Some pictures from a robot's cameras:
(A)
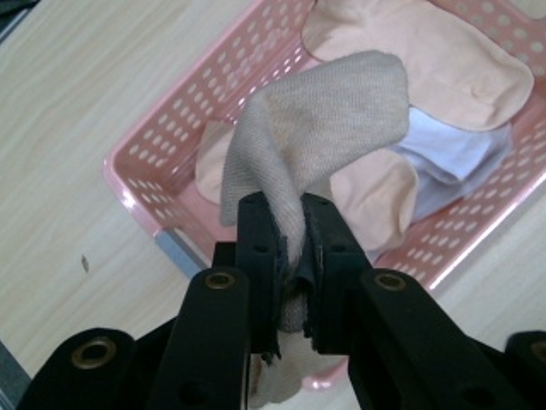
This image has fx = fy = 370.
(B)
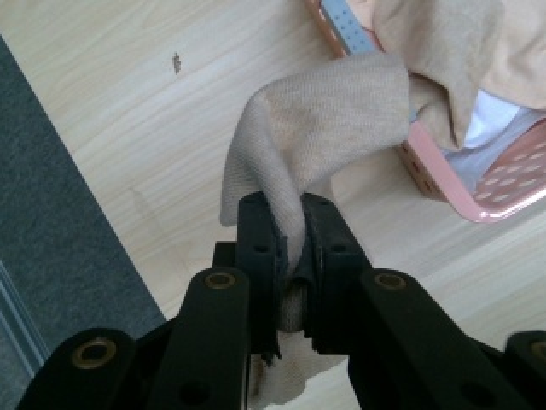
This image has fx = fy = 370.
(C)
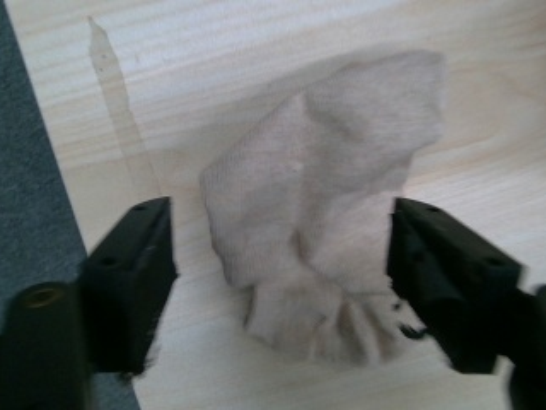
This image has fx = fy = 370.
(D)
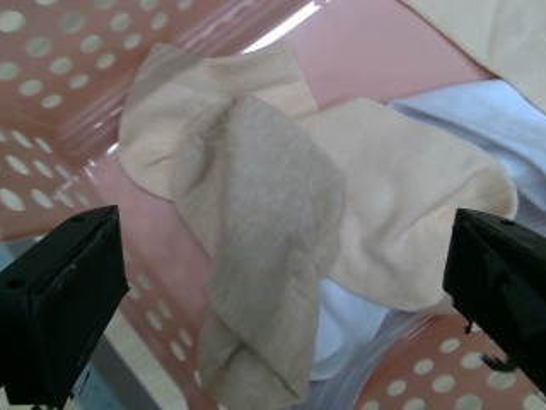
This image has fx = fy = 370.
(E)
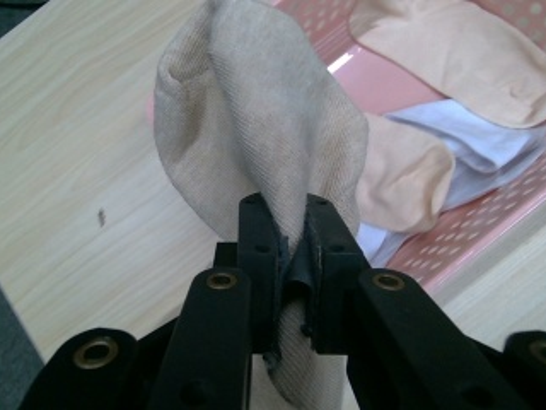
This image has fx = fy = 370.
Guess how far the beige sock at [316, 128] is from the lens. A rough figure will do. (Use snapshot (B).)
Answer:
11 cm.
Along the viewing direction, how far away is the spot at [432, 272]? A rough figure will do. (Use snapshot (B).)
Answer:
28 cm.
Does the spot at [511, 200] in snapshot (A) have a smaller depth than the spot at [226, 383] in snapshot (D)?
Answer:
No.
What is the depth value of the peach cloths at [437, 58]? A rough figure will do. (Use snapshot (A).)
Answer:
31 cm.
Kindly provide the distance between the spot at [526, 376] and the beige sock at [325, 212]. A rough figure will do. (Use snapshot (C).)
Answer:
9 cm.
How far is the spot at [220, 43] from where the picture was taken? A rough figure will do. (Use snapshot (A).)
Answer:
25 cm.
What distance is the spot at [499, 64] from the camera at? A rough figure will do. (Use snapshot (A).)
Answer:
30 cm.
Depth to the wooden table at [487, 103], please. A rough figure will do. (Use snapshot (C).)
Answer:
15 cm.
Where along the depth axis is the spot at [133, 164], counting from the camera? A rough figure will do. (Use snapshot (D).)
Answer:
18 cm.
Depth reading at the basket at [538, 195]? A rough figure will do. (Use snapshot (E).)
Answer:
23 cm.
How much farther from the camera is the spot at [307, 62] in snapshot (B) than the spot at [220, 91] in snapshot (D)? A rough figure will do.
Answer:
10 cm.
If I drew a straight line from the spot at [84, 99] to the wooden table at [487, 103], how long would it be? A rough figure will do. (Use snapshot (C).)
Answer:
16 cm.
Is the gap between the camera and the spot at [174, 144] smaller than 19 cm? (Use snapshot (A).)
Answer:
No.
